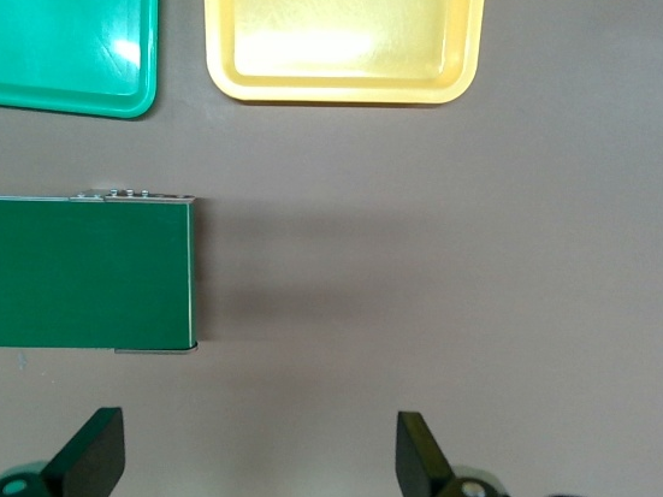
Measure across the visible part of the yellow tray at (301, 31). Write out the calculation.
True span ≈ 26.5 cm
Opposite edges: (206, 33), (479, 33)
Span in the image = 479 - 206 = 273 px
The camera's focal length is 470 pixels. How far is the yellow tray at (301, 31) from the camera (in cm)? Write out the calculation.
Depth = focal length · true span / span in the image = 470 · 26.5 / 273 = 45.6 cm
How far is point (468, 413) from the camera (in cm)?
58.5
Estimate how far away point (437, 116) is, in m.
0.490
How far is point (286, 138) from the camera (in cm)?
49.1
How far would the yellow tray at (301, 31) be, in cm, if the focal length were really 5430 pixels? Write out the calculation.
Depth = focal length · true span / span in the image = 5430 · 26.5 / 273 = 527.1 cm
